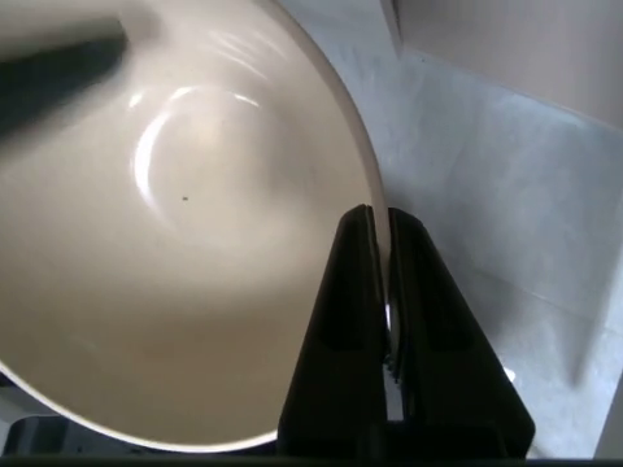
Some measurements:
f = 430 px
Seen from the camera, the point at 565,363 lies at a depth of 65.8 centimeters.
The distance separating the point at 617,70 and the point at 592,225 is roughly 23.0 centimeters.
The point at 554,162 has a depth from the camera of 61.7 centimeters.
From the camera's viewpoint, the farther of the point at 431,153 and the point at 617,70 is the point at 431,153.
